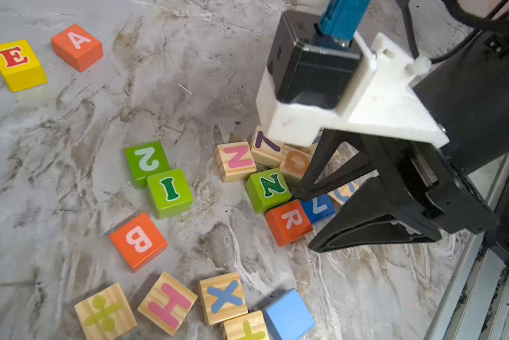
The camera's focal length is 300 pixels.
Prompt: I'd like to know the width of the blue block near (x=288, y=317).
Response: about 1.3 inches

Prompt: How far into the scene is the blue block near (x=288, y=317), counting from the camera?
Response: about 8.8 inches

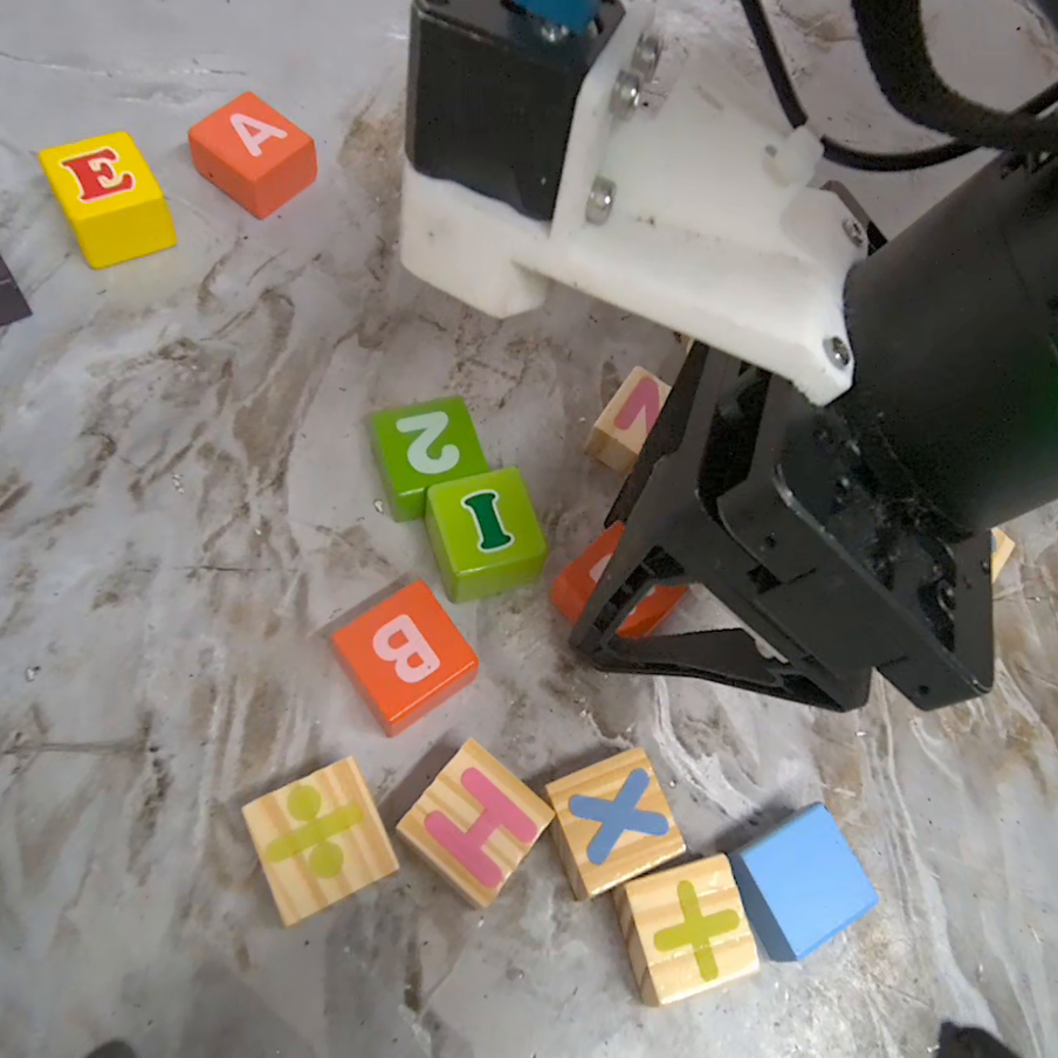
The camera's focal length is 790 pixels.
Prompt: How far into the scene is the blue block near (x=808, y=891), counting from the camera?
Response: about 8.4 inches

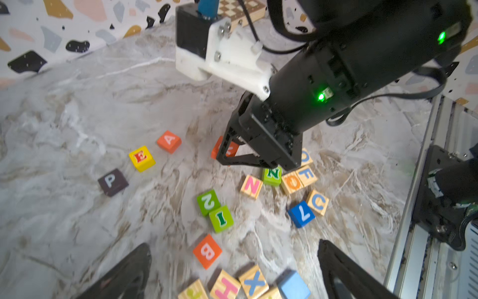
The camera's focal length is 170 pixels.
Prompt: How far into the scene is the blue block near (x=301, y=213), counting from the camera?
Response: about 10.4 inches

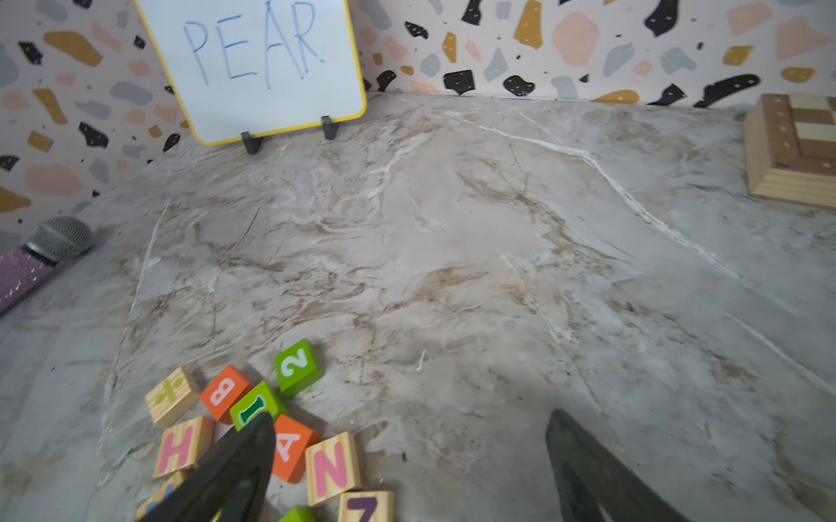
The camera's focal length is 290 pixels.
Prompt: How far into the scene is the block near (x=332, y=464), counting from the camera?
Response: about 7.2 inches

